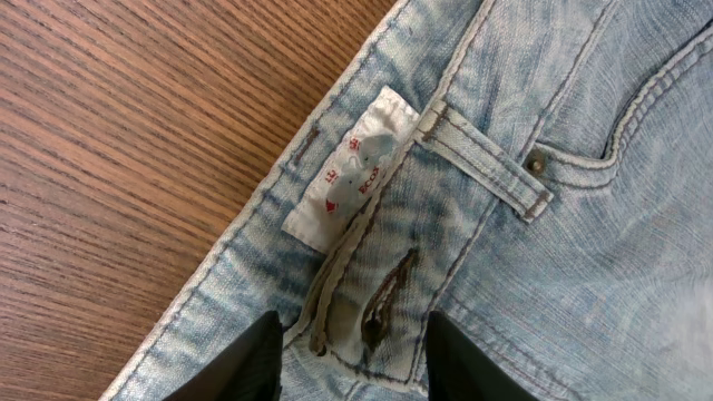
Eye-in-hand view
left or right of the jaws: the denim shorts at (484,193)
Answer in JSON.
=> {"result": "right"}
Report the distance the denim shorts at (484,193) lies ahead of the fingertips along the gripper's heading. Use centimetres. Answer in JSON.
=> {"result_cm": 4.7}
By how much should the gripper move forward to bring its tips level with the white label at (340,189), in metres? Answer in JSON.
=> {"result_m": 0.034}
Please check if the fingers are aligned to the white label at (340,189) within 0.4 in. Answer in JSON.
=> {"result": false}
